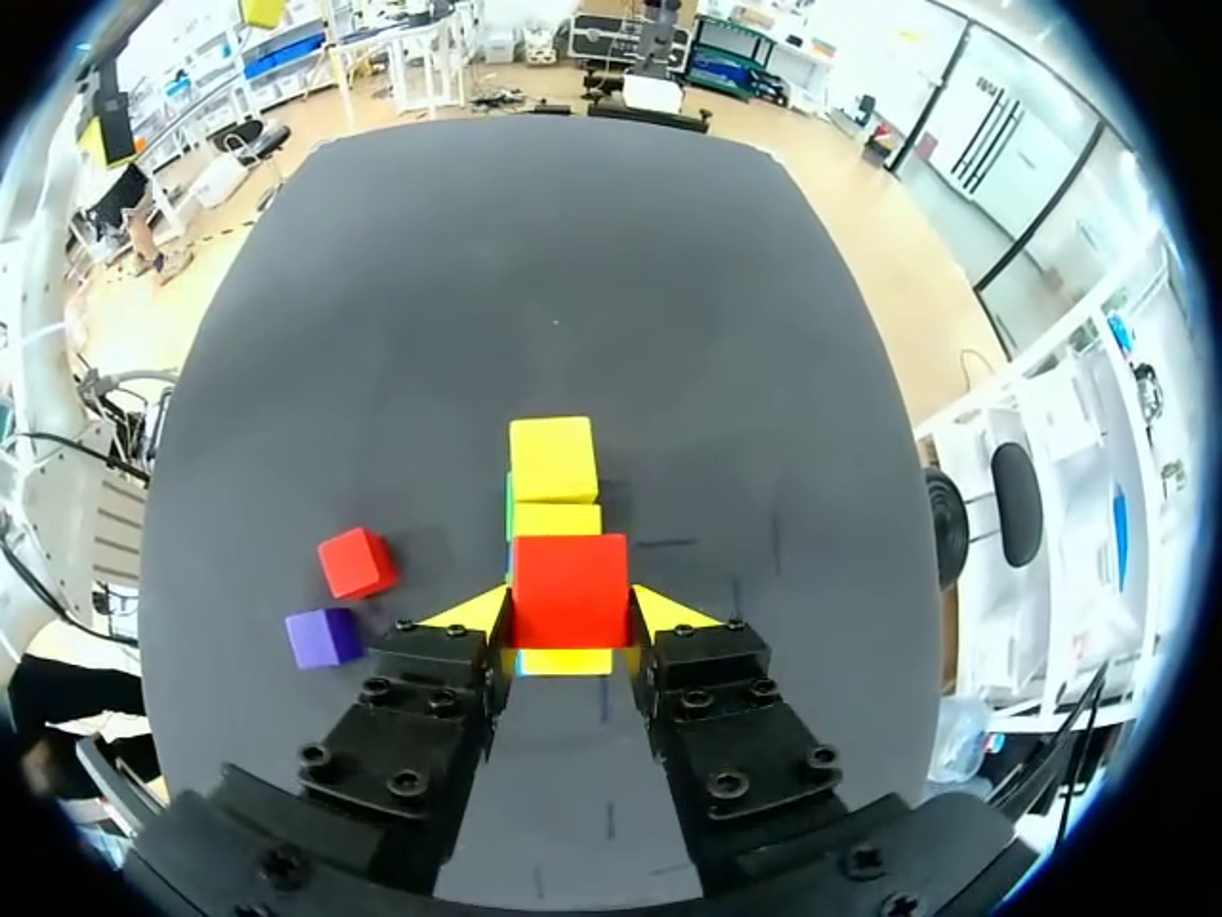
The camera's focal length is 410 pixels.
The real-world width of the held red cube @ [569, 589] is close to 3.1 centimeters.
